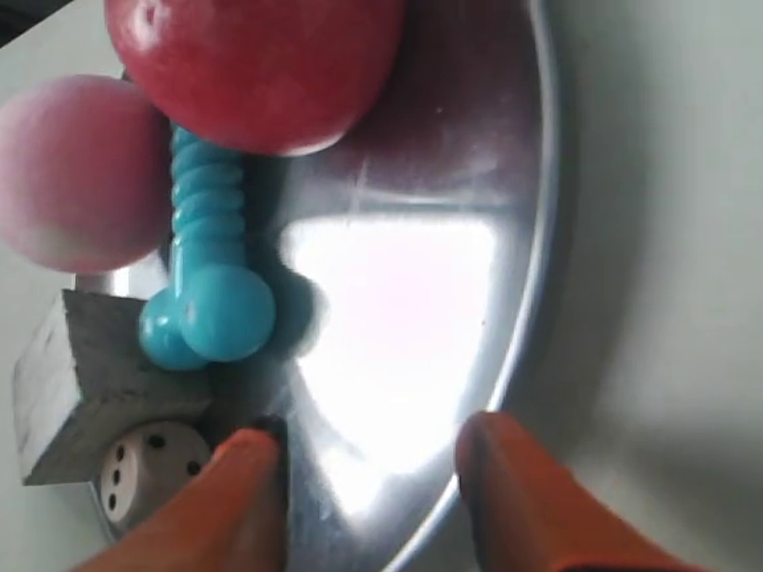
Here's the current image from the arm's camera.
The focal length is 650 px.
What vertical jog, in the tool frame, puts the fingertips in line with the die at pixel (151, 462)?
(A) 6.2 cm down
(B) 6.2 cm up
(A)

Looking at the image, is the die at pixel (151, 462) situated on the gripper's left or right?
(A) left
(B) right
(A)

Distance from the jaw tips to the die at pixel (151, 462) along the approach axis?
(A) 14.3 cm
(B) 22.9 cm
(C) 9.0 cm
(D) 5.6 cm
(C)

